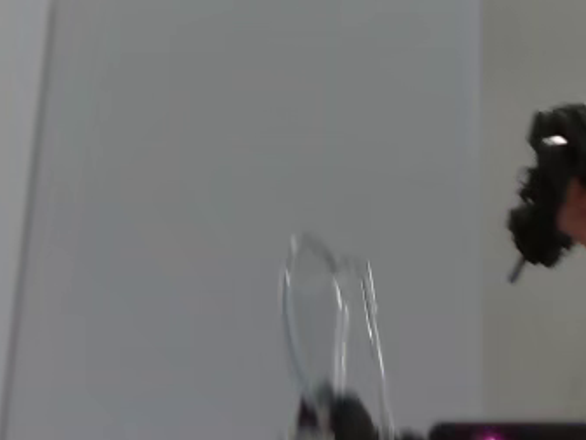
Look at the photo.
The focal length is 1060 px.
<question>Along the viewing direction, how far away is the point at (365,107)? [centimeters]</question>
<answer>97.8 centimeters</answer>
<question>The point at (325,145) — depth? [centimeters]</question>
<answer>97.3 centimeters</answer>
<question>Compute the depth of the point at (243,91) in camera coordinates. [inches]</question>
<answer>39.1 inches</answer>
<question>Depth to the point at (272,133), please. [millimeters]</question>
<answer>980 millimeters</answer>
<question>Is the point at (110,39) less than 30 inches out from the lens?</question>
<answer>No</answer>
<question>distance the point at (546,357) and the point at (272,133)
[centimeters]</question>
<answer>121.2 centimeters</answer>
